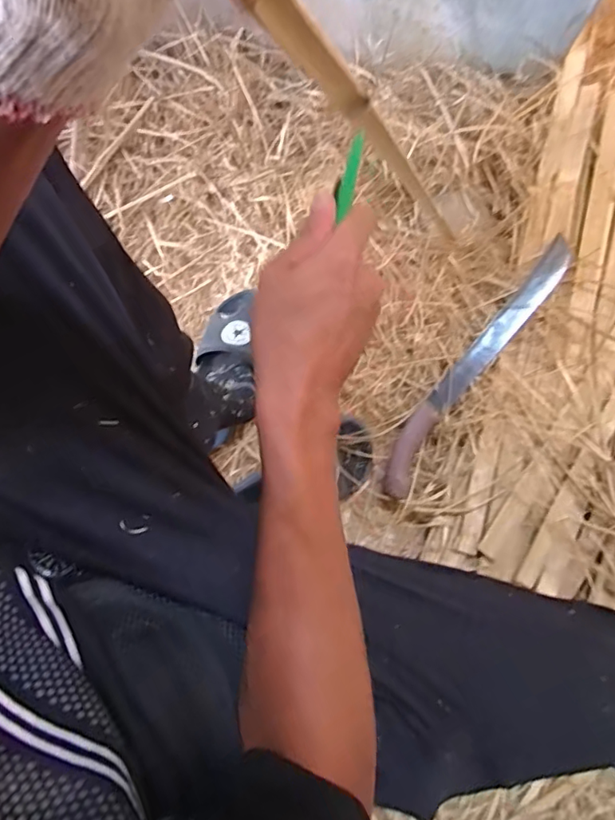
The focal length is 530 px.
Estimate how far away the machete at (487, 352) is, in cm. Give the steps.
Edge pixels: (564, 238), (382, 492)
True size ≈ 42.2 cm
Apparent size = sqrt((564 - 382)^2 + (492 - 238)^2) = 312 px
Distance from the camera = focal length * true size / apparent size = 530 * 42.2 / 312 = 71.7 cm
